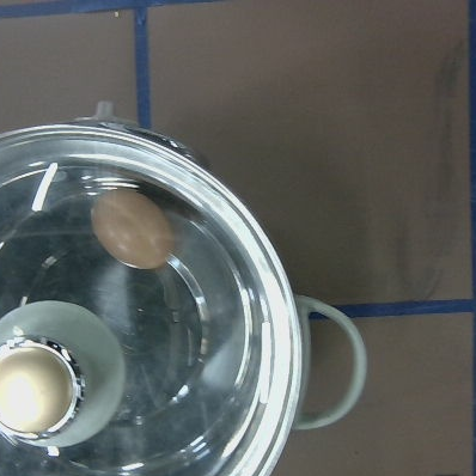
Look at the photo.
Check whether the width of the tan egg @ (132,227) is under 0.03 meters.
nope
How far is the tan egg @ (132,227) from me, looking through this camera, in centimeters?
32.0 centimeters
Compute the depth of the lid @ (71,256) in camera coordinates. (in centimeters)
34.6 centimeters
